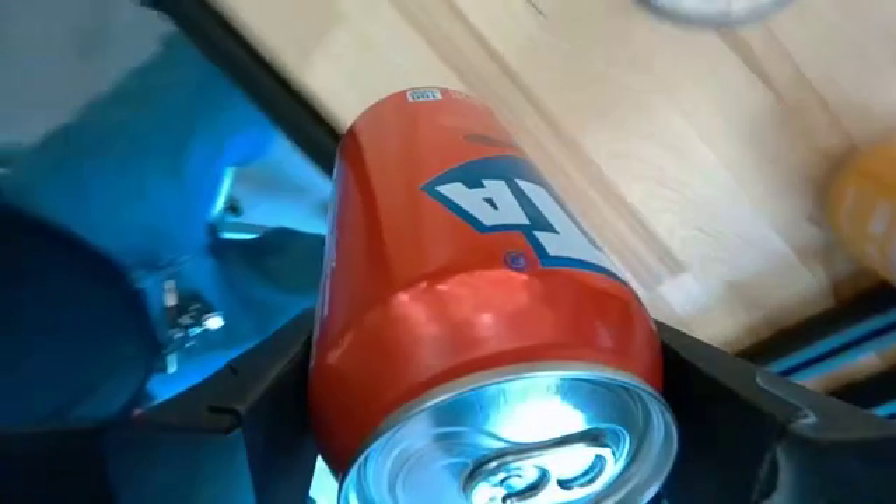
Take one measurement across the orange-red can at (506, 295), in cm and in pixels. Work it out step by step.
Real size ≈ 5.6 cm
Opposite edges: (322, 295), (636, 295)
Size in the image = 636 - 322 = 314 px
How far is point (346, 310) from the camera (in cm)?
7.8
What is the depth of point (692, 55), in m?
0.22
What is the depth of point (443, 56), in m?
0.25
